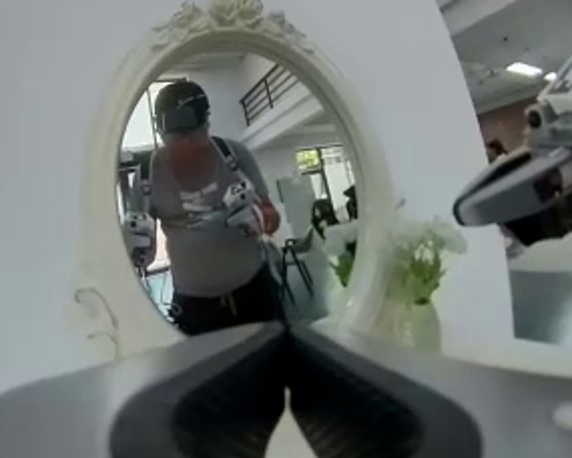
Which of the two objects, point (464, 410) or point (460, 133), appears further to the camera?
point (460, 133)

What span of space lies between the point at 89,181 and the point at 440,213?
0.774 m

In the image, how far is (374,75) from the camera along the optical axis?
2.020ft

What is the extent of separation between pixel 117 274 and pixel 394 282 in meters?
0.522

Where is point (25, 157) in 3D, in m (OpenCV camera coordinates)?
(-0.358, -0.085, 0.327)

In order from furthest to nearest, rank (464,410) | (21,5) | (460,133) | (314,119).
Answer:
(460,133)
(314,119)
(21,5)
(464,410)

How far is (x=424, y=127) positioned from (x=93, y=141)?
0.737m

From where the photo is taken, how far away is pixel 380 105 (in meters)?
0.623

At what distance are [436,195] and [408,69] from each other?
0.341 metres

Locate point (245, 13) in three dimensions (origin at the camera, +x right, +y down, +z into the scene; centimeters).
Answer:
(-6.8, -36.8, 43.5)

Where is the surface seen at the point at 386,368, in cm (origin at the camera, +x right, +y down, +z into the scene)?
(3.1, 4.3, 8.9)

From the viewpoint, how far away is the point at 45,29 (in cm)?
30.9

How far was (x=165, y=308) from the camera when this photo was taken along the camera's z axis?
430 millimetres

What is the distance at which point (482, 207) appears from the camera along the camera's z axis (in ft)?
0.724

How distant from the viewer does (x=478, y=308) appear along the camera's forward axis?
882 millimetres

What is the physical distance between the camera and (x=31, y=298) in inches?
13.73

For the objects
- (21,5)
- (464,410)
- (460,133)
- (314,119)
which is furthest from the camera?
(460,133)

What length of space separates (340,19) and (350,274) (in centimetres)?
56.0

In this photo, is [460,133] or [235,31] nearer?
[235,31]

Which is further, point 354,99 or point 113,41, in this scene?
point 354,99

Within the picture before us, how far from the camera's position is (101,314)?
0.389 m

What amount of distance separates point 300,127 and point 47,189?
437mm

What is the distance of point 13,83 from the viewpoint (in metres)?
0.303
